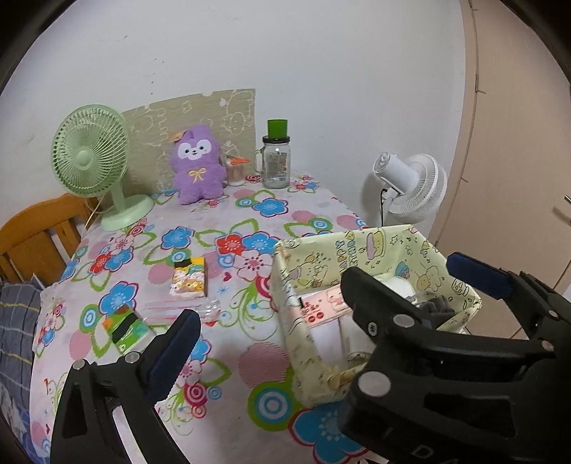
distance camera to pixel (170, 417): 15.7cm
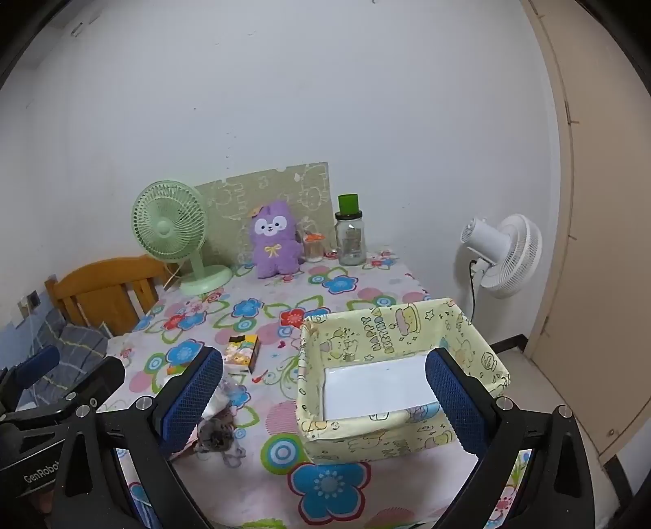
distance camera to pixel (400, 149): 67.5cm
